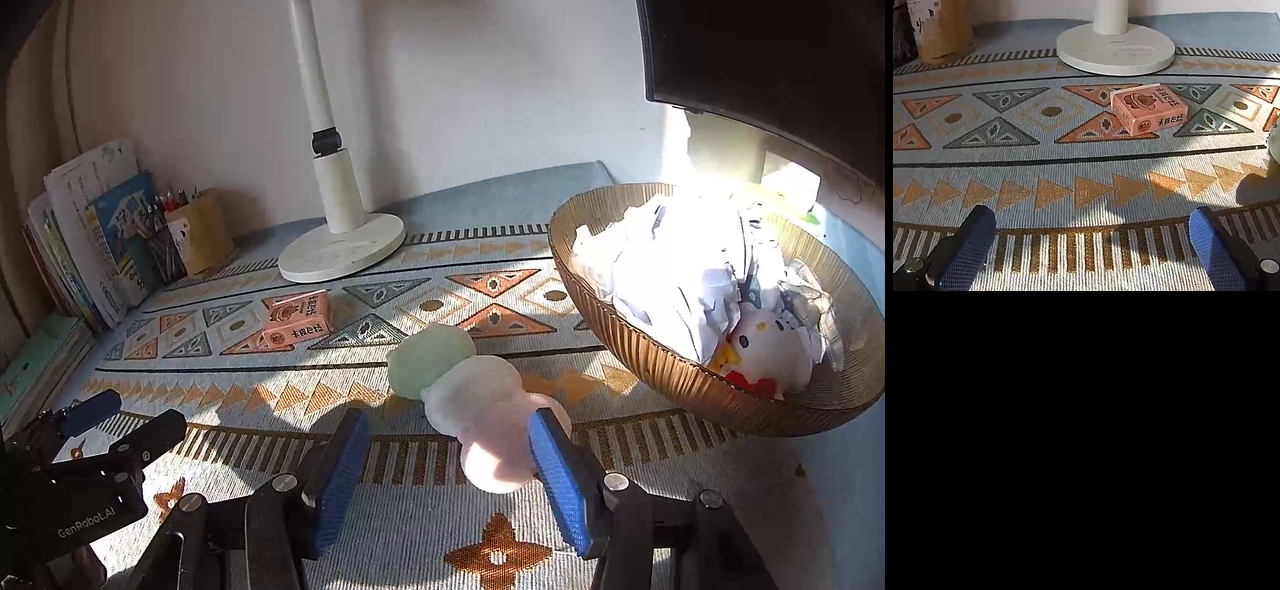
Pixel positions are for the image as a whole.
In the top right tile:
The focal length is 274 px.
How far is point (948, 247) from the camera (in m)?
0.077
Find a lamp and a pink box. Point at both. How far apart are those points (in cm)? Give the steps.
Lamp: pixel (1115, 50), depth ≈ 32.1 cm
Pink box: pixel (1148, 108), depth ≈ 22.4 cm
Offset in the image plane ≈ 8.1 cm
Depth offset = 32.1 − 22.4 = 9.7 cm
Distance = √(offset in the image plane² + depth offset²) = √(8.1² + 9.7²) = 12.6 cm
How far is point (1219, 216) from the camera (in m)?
0.163
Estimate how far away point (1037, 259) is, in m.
0.144
